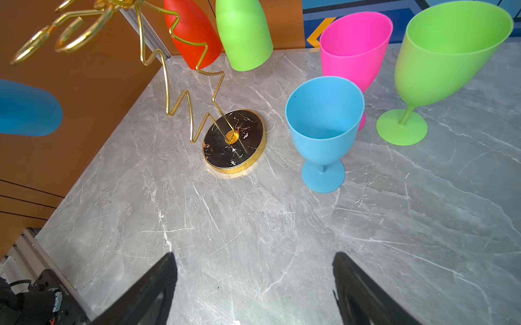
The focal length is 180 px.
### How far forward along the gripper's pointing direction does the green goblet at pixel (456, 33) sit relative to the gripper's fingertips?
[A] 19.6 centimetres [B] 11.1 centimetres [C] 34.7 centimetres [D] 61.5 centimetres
[A] 19.6 centimetres

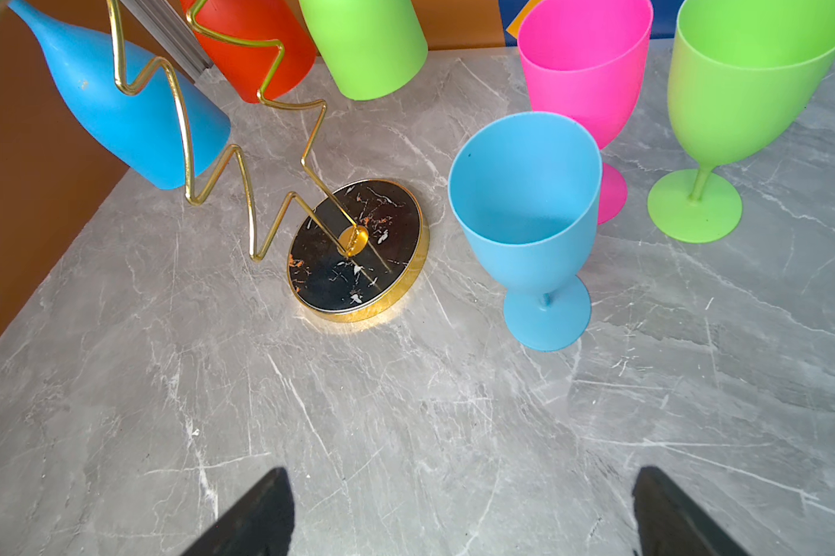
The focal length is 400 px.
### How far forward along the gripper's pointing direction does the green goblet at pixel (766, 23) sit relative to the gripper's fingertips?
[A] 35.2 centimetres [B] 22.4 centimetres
[B] 22.4 centimetres

